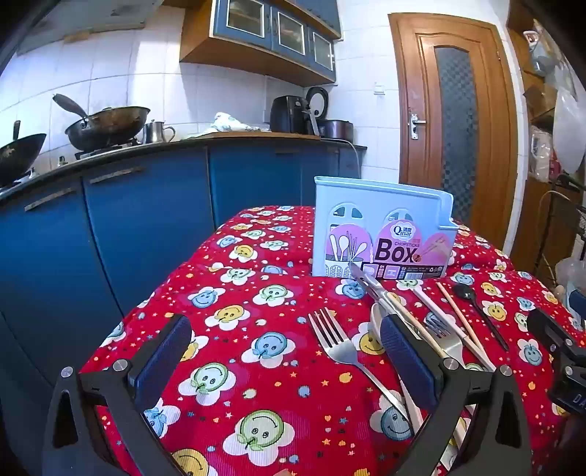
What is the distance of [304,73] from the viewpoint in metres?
1.186

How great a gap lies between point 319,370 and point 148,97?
4.027 feet

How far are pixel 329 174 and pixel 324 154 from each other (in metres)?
0.126

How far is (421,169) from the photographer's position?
4.083 feet

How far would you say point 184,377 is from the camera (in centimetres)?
13.5

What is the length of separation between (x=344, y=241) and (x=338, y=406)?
0.169 metres

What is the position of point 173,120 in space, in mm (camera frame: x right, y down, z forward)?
(-575, -657, 893)

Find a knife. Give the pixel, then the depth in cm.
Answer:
(370, 285), 21.7 cm

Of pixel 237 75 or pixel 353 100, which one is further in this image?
pixel 353 100

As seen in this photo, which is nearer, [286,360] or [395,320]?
[395,320]

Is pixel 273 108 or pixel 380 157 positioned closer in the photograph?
pixel 273 108

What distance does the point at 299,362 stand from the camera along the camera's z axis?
154mm

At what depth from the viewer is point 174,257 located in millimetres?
617

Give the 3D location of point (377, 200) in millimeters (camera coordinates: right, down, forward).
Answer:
(94, -53, 221)

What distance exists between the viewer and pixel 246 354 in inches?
6.35

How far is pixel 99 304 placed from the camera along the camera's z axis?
0.439 meters

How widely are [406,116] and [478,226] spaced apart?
0.884 meters

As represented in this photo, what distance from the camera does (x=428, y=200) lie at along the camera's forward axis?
212mm

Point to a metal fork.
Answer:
[338, 346]
